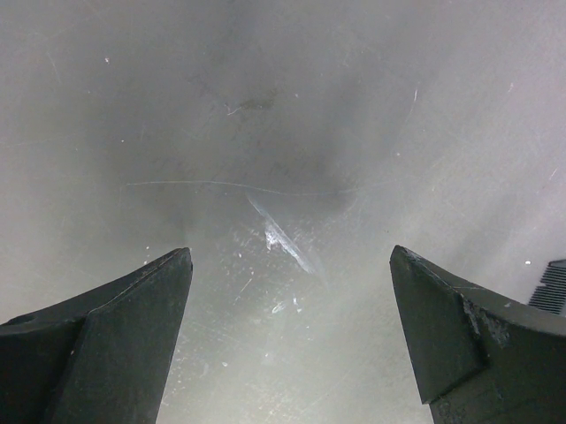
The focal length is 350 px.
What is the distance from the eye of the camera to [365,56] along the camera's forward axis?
0.486 ft

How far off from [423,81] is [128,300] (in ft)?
0.494

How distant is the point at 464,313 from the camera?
86 millimetres

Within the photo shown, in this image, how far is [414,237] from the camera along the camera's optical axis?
192 millimetres

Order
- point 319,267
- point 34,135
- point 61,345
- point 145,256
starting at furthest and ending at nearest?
point 319,267, point 145,256, point 34,135, point 61,345

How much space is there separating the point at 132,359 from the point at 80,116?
0.092 metres

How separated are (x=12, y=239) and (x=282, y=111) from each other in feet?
0.406

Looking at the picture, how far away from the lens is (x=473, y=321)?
0.082 metres

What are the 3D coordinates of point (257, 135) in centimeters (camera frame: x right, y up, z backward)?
(-1.3, 3.3, -14.9)

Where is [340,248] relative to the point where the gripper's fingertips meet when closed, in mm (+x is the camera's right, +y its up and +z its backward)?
(27, 0, -33)

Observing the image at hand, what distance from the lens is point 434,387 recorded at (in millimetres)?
104

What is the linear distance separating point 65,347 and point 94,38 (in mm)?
107

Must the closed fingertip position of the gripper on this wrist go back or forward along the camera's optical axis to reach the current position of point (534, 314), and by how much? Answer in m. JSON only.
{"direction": "back", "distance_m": 0.071}

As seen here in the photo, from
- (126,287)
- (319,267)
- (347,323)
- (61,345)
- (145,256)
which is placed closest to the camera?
(61,345)

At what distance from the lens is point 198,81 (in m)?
0.136

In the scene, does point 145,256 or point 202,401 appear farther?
point 202,401

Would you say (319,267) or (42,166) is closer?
(42,166)

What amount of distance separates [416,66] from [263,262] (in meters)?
0.117

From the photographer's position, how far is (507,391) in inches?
2.72

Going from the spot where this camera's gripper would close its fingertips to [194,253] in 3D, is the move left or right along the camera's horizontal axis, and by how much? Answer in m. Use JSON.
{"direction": "left", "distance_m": 0.045}

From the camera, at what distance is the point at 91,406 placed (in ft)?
0.255

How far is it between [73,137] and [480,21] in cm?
18.1

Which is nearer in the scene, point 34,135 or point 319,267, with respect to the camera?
point 34,135

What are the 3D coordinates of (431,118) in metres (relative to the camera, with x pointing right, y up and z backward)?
(0.070, 0.046, -0.167)

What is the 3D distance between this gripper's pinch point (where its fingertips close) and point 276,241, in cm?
2.3

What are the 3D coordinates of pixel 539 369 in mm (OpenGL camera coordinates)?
(44, -28, -60)

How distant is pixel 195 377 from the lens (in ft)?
0.624
